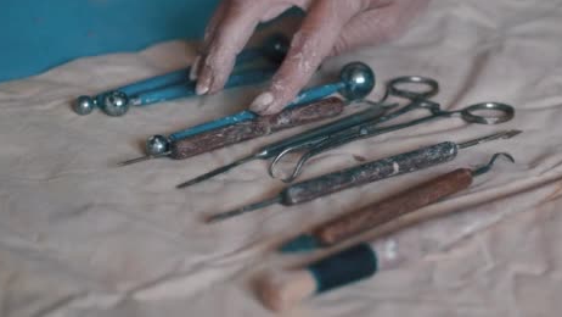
1. I want to know how far point x=56, y=46 is from the camera. (Unit: cm) Return JSON.
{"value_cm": 73.7}
2. Checking: how far is the turquoise handled tool located at x=364, y=174 from my camera right now? (Unit: cm) Return JSON.
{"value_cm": 60.6}
3. whats closer to the camera point x=409, y=172 or point x=558, y=32
Return JSON.
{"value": "point x=409, y=172"}
4. At what distance from the camera does point x=433, y=104 appear? (Unit: cm) Return JSON.
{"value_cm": 68.1}
5. I want to know how far the blue handled tool located at x=346, y=87 is from the camera. (Unit: cm) Return JSON.
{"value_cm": 67.8}
